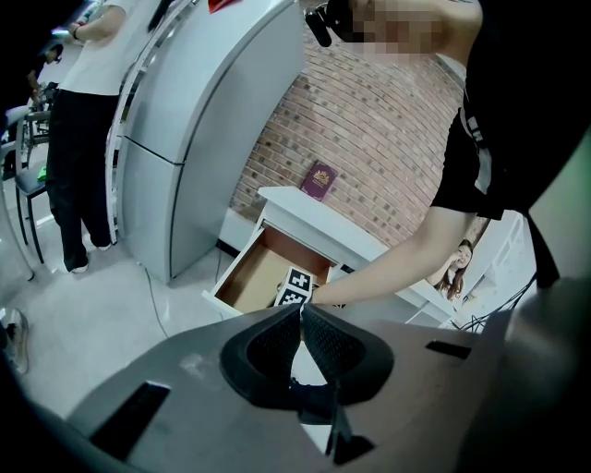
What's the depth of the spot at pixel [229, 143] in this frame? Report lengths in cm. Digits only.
54.0

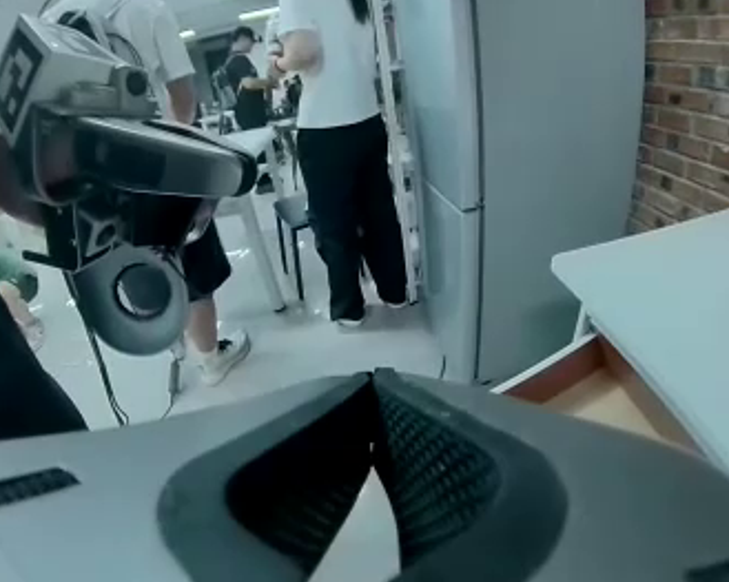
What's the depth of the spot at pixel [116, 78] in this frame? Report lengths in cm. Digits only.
17.0

